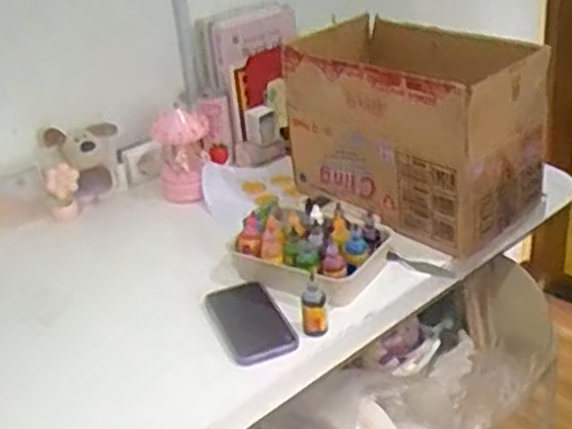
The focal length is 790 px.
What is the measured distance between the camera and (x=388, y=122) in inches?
40.82

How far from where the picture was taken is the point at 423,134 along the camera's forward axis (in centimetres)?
101.9

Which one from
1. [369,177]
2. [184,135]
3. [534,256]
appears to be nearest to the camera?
[369,177]

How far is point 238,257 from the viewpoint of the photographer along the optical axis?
3.344 ft

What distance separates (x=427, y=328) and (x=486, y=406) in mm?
167

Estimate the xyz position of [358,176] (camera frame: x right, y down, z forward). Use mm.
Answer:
(104, -54, 1140)

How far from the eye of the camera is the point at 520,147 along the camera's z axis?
1021 mm

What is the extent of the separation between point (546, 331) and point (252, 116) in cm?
58.1

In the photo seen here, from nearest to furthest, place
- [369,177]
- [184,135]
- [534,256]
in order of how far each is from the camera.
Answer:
[369,177], [184,135], [534,256]

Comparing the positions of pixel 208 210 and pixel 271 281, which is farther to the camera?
pixel 208 210

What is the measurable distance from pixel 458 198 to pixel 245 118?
1.426 feet

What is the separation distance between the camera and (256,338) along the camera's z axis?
93.0 centimetres

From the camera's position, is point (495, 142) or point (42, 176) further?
point (42, 176)

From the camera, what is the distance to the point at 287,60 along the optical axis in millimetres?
1127

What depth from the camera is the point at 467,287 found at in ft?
3.989

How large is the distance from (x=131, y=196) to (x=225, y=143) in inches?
6.96

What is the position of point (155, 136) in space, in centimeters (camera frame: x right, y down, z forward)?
(-20.4, -12.2, 124.9)

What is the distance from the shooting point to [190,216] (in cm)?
123.2

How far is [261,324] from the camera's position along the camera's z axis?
0.948 meters

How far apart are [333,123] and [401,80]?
6.53 inches

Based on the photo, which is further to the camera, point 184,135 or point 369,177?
point 184,135

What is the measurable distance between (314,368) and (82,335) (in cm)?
34.9

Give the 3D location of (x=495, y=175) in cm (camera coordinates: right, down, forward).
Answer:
(27.2, -5.0, 102.2)
